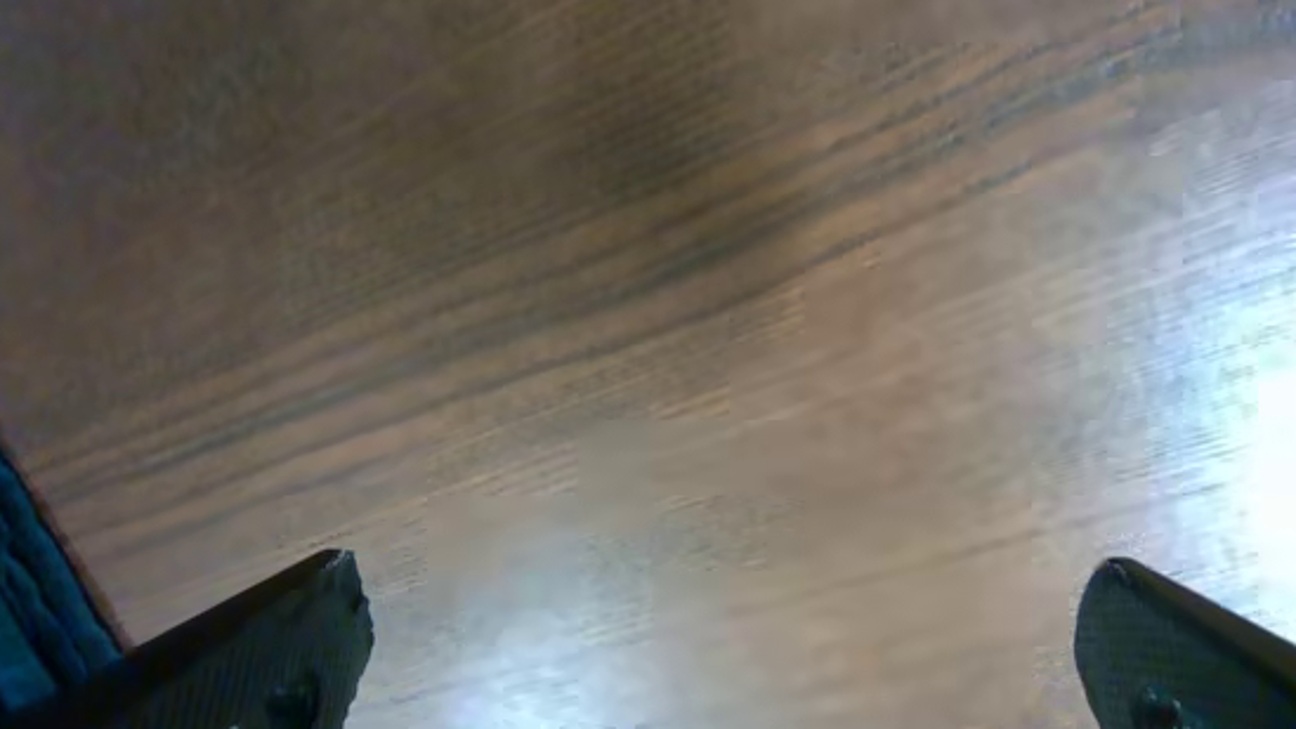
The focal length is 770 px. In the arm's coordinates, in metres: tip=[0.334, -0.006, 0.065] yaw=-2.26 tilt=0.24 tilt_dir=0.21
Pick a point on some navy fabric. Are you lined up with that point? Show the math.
Navy fabric: at (46, 642)
Spot straight below the gripper: (791, 374)
Error right in the picture ≈ -0.238 m
Error up in the picture ≈ -0.112 m
Picture right, in the arm's axes = (cos(yaw), sin(yaw)) = (cos(-2.26), sin(-2.26)) = (-0.636, -0.772)
Picture up, in the arm's axes = (-sin(yaw), cos(yaw)) = (0.772, -0.636)
Move = error right × picture right + error up × picture up = -0.238 × (-0.636, -0.772) + (-0.112) × (0.772, -0.636) = (0.065, 0.255) m
New position = tip + move = (0.334, -0.006) + (0.065, 0.255) = (0.399, 0.249) m
Length of the move = √(0.065² + 0.255²) = 0.263 m
Lined up (within 0.02 m)? 0.263 ≥ 0.02, so no
